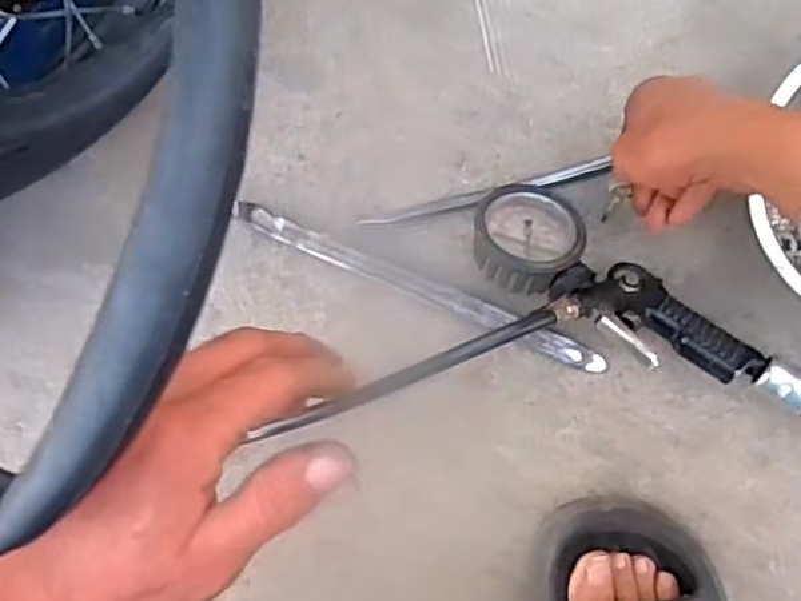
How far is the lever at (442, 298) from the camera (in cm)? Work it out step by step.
Edges: (233, 209), (608, 369)
Actual size ≈ 29.2 cm
Size in the image = √((608 - 233)² + (369 - 209)²) = 408 px
Focal length ≈ 810 px
Distance from the camera = focal length × actual size / size in the image = 810 × 29.2 / 408 = 58.0 cm
